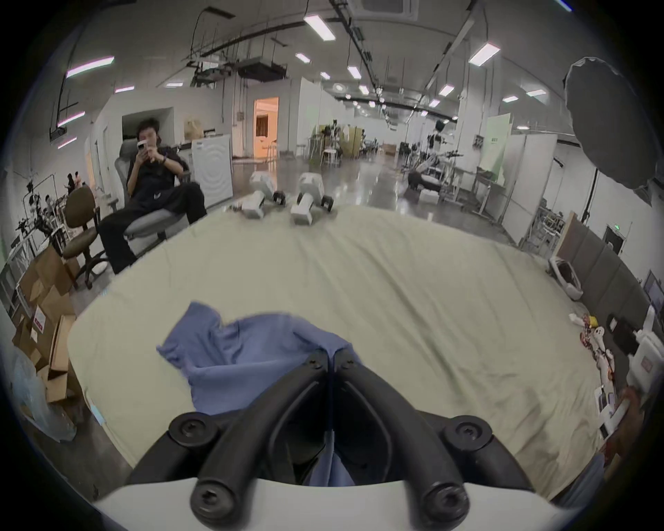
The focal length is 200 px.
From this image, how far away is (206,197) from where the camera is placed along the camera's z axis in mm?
1882

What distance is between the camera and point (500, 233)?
7.848ft

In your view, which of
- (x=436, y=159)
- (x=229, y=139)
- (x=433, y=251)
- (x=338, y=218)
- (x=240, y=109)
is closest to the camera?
(x=433, y=251)

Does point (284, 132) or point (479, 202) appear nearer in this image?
point (479, 202)

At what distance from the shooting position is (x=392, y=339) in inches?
13.56

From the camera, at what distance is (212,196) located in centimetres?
197.2

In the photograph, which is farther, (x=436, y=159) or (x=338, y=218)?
(x=436, y=159)

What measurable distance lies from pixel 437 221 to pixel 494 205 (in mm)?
1902

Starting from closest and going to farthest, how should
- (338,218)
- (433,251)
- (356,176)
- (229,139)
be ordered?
1. (433,251)
2. (338,218)
3. (229,139)
4. (356,176)

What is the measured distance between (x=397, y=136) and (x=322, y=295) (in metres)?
7.207

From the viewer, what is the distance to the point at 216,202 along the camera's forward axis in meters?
2.061

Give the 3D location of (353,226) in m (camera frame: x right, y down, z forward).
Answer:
(0.084, -0.151, 0.732)

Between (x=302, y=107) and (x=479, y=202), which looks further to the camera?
(x=302, y=107)

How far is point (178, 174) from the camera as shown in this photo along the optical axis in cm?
104.2

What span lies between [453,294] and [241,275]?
555mm

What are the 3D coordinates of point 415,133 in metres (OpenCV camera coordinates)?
(2.832, -4.523, 5.291)

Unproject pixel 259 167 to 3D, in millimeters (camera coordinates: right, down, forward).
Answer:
(-1965, -2698, 4659)

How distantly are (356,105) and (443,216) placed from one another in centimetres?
561.4

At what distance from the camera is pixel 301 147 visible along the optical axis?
5.808m

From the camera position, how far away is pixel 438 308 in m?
0.418

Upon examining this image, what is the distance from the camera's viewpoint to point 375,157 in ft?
19.580

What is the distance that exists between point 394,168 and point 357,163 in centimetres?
118.8

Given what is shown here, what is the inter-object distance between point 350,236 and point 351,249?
83mm
